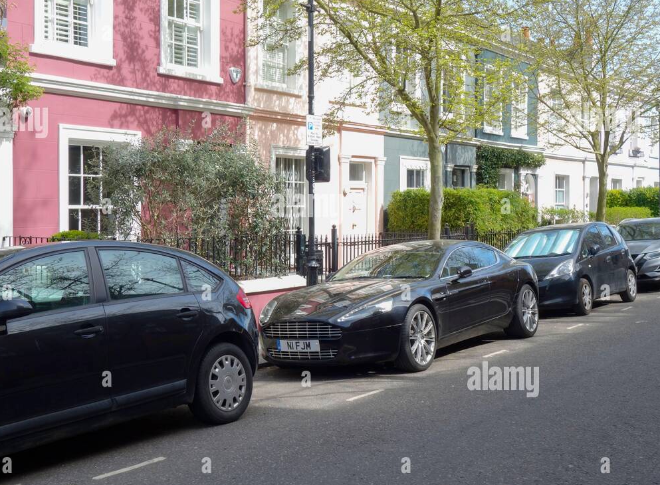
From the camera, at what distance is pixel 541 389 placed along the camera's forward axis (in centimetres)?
791

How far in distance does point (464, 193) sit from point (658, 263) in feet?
19.4

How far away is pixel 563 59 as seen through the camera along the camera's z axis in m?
24.4

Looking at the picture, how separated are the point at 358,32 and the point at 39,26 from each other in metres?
6.19

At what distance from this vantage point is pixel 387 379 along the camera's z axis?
8.68 meters

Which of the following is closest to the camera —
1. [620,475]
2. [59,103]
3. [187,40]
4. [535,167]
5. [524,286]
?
[620,475]

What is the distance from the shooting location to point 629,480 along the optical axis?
16.9 feet

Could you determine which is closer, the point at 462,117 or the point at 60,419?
the point at 60,419

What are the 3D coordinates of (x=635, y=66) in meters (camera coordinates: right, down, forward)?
(9.57, -5.52, 24.61)

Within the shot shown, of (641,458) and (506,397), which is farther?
(506,397)

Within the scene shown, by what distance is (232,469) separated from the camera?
5527 millimetres

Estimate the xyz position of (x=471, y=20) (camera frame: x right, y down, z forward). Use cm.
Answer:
(290, -454, 1595)

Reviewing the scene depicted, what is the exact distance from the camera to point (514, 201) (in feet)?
78.3

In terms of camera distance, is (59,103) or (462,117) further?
(462,117)

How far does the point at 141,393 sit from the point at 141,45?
10811mm

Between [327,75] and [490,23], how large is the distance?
373cm

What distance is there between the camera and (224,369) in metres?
6.89

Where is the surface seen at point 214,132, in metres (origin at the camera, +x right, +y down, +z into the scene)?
(-2.17, -2.06, 14.45)

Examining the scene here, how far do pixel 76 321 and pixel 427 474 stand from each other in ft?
9.02

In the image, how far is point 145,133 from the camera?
15532mm

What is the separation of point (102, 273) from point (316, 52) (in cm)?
1328

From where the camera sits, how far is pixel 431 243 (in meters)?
10.9

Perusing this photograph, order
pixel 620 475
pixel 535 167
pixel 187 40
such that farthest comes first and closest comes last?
pixel 535 167 > pixel 187 40 > pixel 620 475
